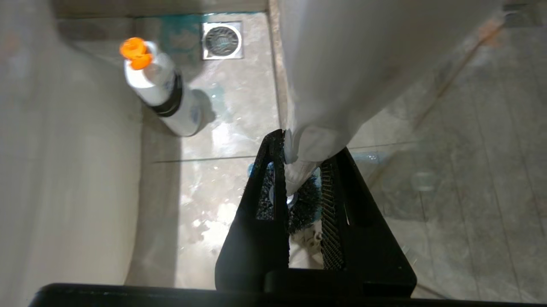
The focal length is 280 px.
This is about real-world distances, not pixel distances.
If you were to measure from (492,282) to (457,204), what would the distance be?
0.160 meters

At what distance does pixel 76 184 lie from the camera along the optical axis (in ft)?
1.249

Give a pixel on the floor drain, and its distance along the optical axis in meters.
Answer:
(222, 39), 0.656 meters

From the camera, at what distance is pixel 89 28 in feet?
2.118

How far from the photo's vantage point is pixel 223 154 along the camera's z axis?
0.595m

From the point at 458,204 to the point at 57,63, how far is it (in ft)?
2.403

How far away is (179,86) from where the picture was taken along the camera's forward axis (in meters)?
0.467

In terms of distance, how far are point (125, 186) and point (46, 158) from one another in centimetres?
21.5

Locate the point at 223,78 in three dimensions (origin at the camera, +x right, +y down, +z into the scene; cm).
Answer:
(-12.0, -17.5, 63.5)

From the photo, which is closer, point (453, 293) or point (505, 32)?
point (453, 293)

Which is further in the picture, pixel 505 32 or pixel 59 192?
pixel 505 32

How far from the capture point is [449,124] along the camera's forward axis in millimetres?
609

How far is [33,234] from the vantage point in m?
0.288

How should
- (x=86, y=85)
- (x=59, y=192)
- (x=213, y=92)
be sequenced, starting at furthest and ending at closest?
1. (x=213, y=92)
2. (x=86, y=85)
3. (x=59, y=192)

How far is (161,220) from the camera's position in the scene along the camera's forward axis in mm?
561

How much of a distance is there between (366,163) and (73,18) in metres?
0.755

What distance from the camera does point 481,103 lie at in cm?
62.3

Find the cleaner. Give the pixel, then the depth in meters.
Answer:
[164, 91], 0.421 meters

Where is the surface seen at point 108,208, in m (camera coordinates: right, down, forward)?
(-0.283, 0.092, 0.464)
